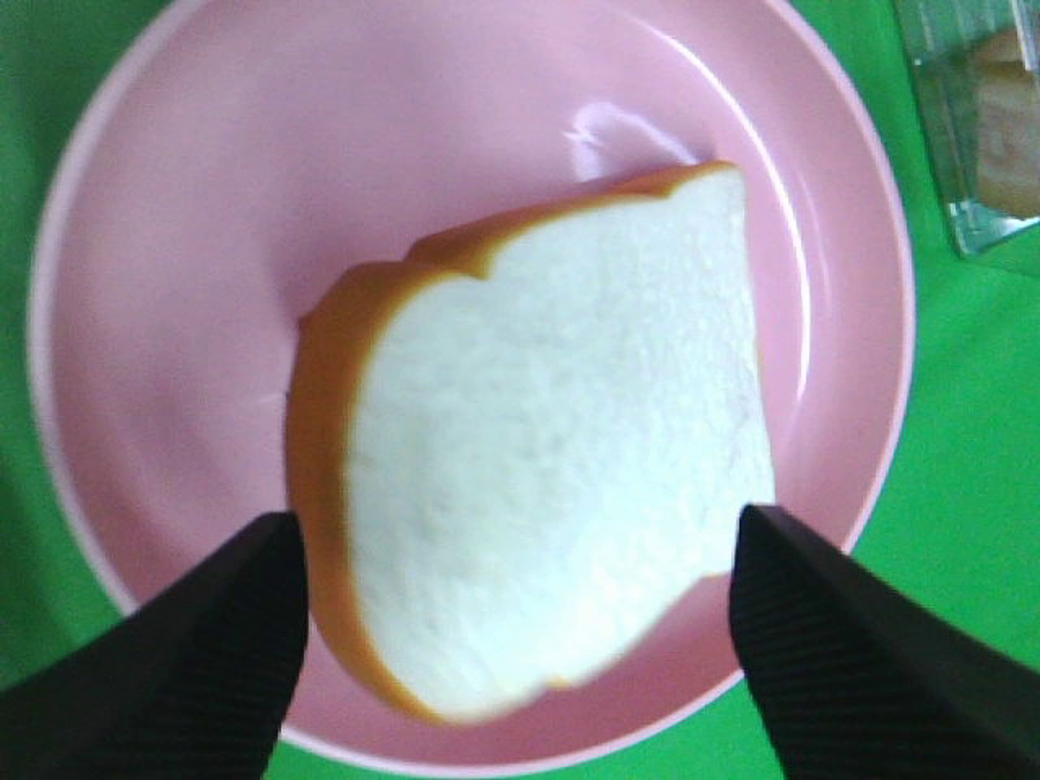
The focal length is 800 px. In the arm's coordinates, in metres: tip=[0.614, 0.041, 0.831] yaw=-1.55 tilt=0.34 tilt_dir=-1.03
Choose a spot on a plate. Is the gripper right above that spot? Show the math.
Plate: at (265, 147)
Going straight down, the gripper lands at: (408, 411)
Error right in the picture ≈ -0.032 m
Error up in the picture ≈ 0.064 m
Picture right, in the arm's axes = (cos(yaw), sin(yaw)) = (cos(-1.55), sin(-1.55)) = (0.021, -1.000)
Picture up, in the arm's axes = (-sin(yaw), cos(yaw)) = (1.000, 0.021)
Move = error right * picture right + error up * picture up = -0.032 * (0.021, -1.000) + 0.064 * (1.000, 0.021) = (0.063, 0.033) m
Target = tip + move = (0.614, 0.041) + (0.063, 0.033) = (0.677, 0.074) m
Distance to move = sqrt(0.063^2 + 0.033^2) = 0.071 m
Lined up (within 0.02 m)? 0.071 >= 0.02, so no
